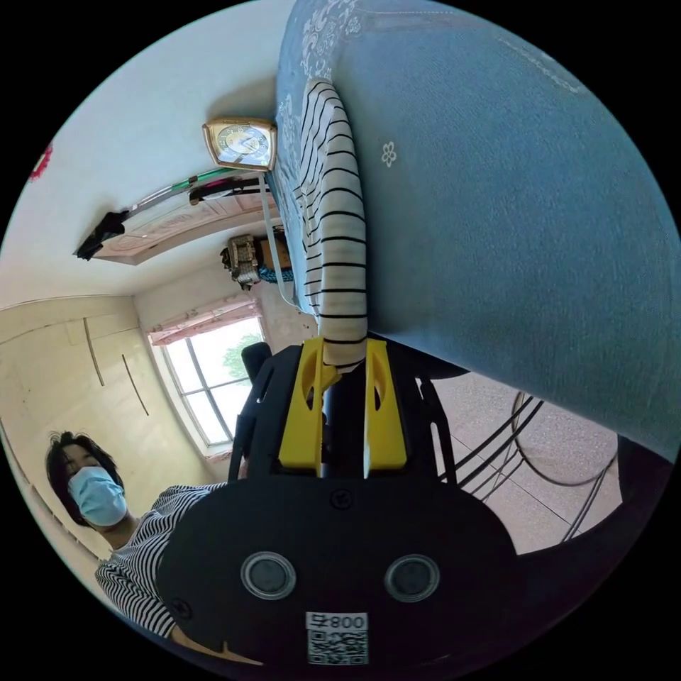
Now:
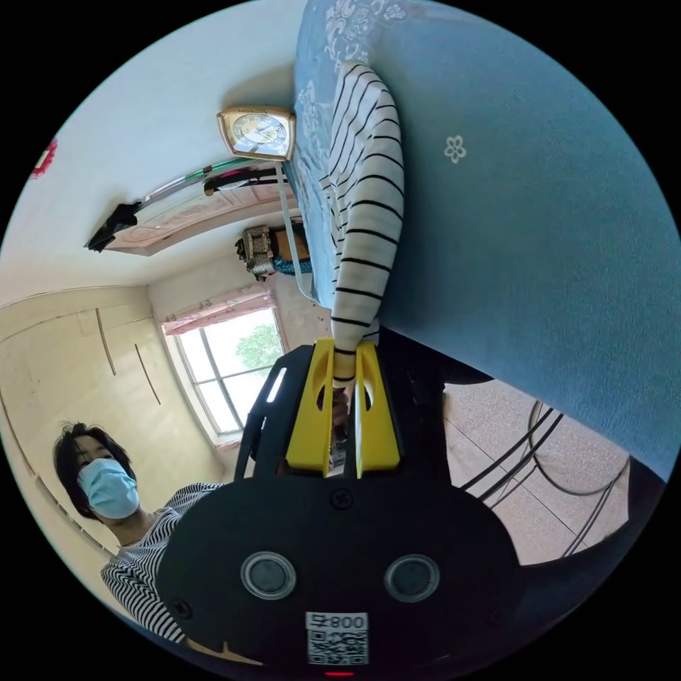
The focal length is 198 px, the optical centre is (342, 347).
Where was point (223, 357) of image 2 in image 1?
[210, 367]
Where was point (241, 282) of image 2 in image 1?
[226, 292]
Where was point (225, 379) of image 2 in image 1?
[212, 390]
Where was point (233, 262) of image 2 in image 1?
[218, 271]
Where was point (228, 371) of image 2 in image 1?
[216, 381]
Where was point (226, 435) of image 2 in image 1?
[216, 446]
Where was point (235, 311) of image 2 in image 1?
[221, 321]
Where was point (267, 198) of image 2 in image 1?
[250, 208]
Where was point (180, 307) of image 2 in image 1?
[166, 317]
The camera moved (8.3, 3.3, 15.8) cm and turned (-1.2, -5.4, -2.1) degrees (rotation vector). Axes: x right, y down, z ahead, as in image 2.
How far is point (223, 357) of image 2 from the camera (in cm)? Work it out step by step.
Same point in image 1: (210, 367)
Lens distortion: too large to triangulate
Depth by eye ≈ 433.7 cm
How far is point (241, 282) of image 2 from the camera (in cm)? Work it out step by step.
Same point in image 1: (226, 292)
Lens distortion: too large to triangulate
Depth by eye ≈ 374.7 cm
